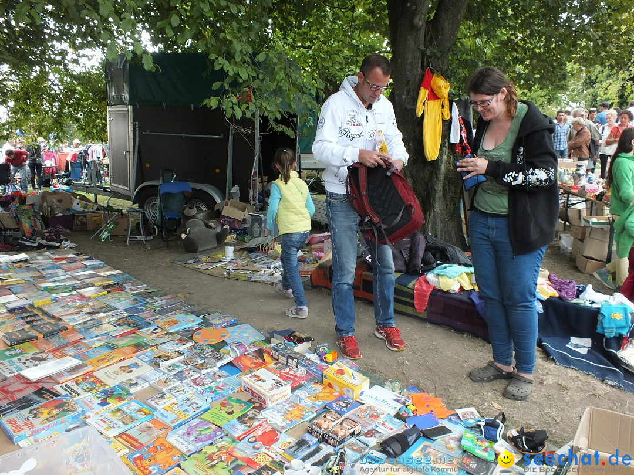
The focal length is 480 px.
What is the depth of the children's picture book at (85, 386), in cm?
268.4
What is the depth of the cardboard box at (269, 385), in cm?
262.9
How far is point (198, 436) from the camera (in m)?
2.297
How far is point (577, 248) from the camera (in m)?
5.945
